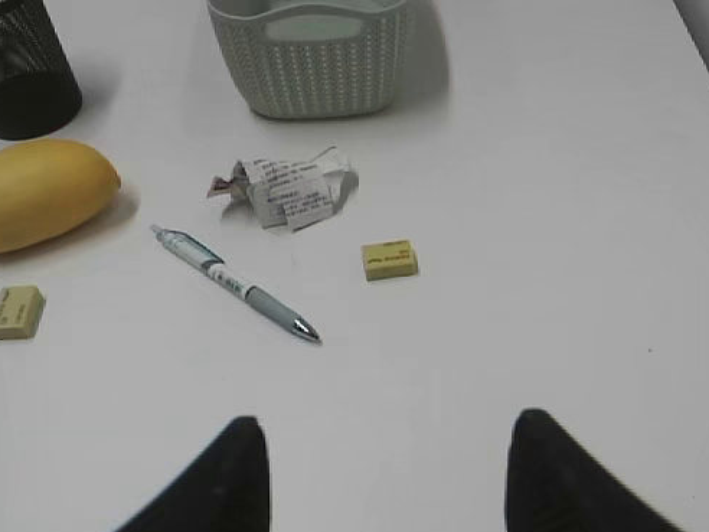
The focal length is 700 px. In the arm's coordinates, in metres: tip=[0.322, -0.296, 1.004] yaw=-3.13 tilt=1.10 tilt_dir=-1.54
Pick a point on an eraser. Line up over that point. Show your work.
Eraser: at (18, 310)
Going straight down, the gripper lands: below the picture
Gap right in the picture ≈ -0.225 m
Gap up in the picture ≈ 0.216 m
Picture right, in the arm's axes = (cos(yaw), sin(yaw)) = (cos(-3.13), sin(-3.13)) = (-1.000, -0.012)
Picture up, in the arm's axes = (-sin(yaw), cos(yaw)) = (0.012, -1.000)
Move = gap right × picture right + gap up × picture up = -0.225 × (-1.000, -0.012) + 0.216 × (0.012, -1.000) = (0.228, -0.213) m
New position = tip + move = (0.322, -0.296) + (0.228, -0.213) = (0.550, -0.509) m
Distance to move = √(0.228² + (-0.213)²) = 0.312 m
Already lined up (within 0.02 m)? 0.312 ≥ 0.02, so no
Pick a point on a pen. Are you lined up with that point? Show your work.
Pen: at (185, 245)
Going straight down, the gripper lands: below the picture
Gap right in the picture ≈ -0.136 m
Gap up in the picture ≈ 0.268 m
Picture right, in the arm's axes = (cos(yaw), sin(yaw)) = (cos(-3.13), sin(-3.13)) = (-1.000, -0.012)
Picture up, in the arm's axes = (-sin(yaw), cos(yaw)) = (0.012, -1.000)
Move = gap right × picture right + gap up × picture up = -0.136 × (-1.000, -0.012) + 0.268 × (0.012, -1.000) = (0.139, -0.266) m
New position = tip + move = (0.322, -0.296) + (0.139, -0.266) = (0.461, -0.562) m
Distance to move = √(0.139² + (-0.266)²) = 0.300 m
Lined up (within 0.02 m)? 0.300 ≥ 0.02, so no
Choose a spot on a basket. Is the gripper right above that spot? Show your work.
Basket: at (300, 58)
Going straight down, the gripper lands: below the picture
Gap right in the picture ≈ -0.061 m
Gap up in the picture ≈ 0.390 m
Picture right, in the arm's axes = (cos(yaw), sin(yaw)) = (cos(-3.13), sin(-3.13)) = (-1.000, -0.012)
Picture up, in the arm's axes = (-sin(yaw), cos(yaw)) = (0.012, -1.000)
Move = gap right × picture right + gap up × picture up = -0.061 × (-1.000, -0.012) + 0.390 × (0.012, -1.000) = (0.066, -0.389) m
New position = tip + move = (0.322, -0.296) + (0.066, -0.389) = (0.388, -0.685) m
Distance to move = √(0.066² + (-0.389)²) = 0.395 m
Lined up (within 0.02 m)? 0.395 ≥ 0.02, so no
